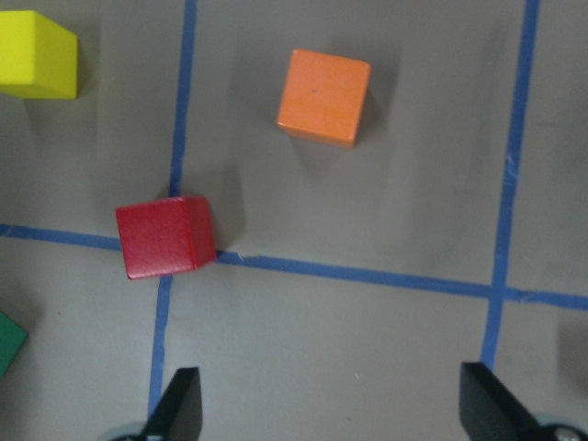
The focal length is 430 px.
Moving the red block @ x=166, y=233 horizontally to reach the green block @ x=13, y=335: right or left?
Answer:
Left.
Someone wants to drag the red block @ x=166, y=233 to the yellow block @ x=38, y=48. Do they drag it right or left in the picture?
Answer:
Left.
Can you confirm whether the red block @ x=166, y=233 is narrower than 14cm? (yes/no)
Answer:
Yes.
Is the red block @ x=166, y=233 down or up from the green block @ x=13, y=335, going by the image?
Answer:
Up.
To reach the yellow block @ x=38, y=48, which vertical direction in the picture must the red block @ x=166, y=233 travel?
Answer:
Up.
